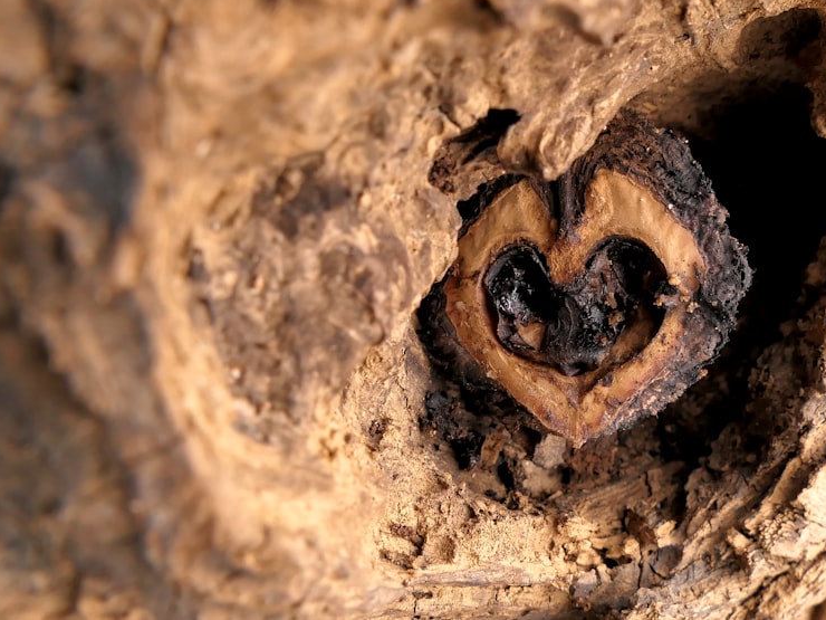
Q: Determine the distance from the heart shaped hole located at column 578, row 306 to the surface at column 758, row 231.
A: The distance is about 2.9 cm.
Q: Which one is more in the foreground, the surface at column 758, row 231 or the surface at column 58, row 440?
A: It looks like the surface at column 58, row 440 is nearer.
Q: The heart shaped hole located at column 578, row 306 is it farther from camera than the surface at column 265, row 485?
A: yes
Q: Let me know the depth of the surface at column 544, row 313.
A: Depth: 11.8 cm.
